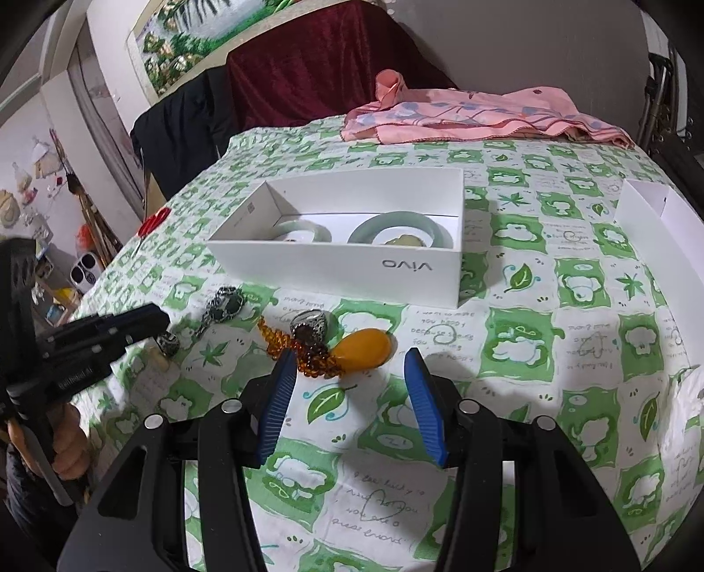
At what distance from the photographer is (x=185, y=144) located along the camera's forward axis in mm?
746

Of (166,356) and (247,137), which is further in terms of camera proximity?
(247,137)

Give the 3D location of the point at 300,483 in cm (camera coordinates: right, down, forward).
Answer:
(-2.3, 9.2, 10.2)

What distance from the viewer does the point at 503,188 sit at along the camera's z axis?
213 mm

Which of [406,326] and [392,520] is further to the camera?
[406,326]

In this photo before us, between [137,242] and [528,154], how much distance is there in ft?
2.10

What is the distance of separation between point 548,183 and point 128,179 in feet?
9.37

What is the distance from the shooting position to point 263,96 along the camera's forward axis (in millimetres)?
541

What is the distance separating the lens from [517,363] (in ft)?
0.38

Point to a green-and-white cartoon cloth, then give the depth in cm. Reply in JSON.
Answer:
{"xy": [519, 352], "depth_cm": 11.8}

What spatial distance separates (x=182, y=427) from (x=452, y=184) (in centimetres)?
21.0

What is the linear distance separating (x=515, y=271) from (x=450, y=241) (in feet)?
0.17

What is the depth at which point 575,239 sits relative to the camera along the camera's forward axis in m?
0.15

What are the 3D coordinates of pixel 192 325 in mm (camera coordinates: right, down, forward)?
(-131, 30, 197)

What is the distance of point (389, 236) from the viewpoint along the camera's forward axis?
20.0cm

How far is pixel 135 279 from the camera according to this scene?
0.29 metres

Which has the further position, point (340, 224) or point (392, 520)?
point (340, 224)

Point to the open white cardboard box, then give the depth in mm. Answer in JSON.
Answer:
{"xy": [352, 269], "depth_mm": 153}

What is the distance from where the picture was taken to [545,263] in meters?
0.15
